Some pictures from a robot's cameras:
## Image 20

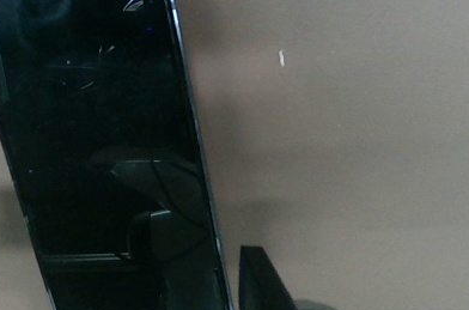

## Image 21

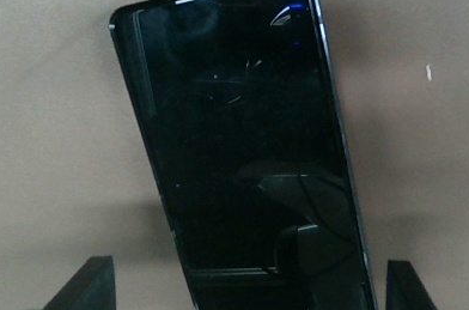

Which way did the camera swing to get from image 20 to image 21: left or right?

left

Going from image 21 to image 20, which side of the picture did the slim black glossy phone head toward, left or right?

left

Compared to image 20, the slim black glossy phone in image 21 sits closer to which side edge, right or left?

right

